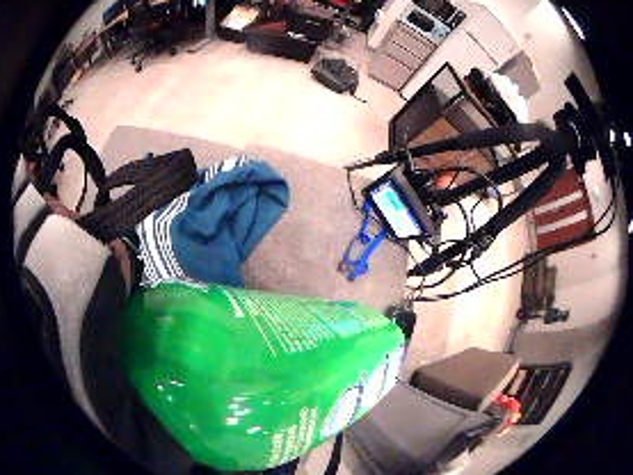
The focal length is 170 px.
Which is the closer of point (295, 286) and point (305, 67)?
point (295, 286)

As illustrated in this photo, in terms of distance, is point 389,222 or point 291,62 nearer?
point 389,222

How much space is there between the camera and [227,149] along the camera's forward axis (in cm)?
29.1

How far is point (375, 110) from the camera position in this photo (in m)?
1.134

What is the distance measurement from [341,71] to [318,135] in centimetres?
65.2

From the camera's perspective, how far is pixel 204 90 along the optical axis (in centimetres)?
82.8

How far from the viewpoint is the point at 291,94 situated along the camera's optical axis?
97.1cm

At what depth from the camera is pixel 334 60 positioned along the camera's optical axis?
859 millimetres

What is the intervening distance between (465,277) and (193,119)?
2149 millimetres

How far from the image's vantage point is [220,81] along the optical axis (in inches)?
34.15

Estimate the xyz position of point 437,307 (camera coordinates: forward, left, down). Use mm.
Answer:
(961, -792, 491)

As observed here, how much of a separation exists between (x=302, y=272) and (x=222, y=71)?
1.681 metres

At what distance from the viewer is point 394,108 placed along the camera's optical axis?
1.206 metres

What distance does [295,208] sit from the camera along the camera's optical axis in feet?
1.003

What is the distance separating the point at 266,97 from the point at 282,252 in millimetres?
1210

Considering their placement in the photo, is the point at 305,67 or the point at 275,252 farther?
the point at 305,67

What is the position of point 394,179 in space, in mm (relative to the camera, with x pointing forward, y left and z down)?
(247, -124, -90)

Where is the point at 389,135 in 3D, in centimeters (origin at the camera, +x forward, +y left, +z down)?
(110.7, -56.2, -76.9)

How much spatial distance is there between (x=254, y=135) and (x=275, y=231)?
86.5 centimetres

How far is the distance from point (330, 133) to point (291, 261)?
994 millimetres

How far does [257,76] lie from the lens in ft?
3.090
